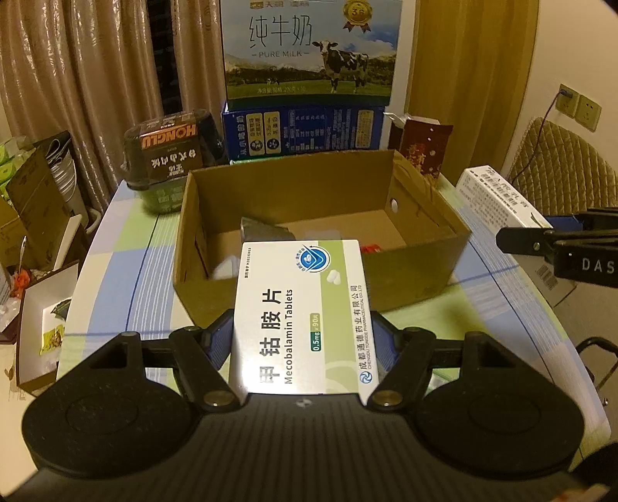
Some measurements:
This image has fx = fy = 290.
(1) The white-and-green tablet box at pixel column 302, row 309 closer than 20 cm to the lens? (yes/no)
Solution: Yes
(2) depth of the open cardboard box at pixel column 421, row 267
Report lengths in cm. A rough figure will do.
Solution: 31
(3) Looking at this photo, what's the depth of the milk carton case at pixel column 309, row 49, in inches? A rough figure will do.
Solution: 14
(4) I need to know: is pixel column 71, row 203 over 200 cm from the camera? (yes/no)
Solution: No
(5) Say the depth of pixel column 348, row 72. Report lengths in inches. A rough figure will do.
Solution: 15
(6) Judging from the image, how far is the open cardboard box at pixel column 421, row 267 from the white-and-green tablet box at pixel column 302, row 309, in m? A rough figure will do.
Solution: 0.22
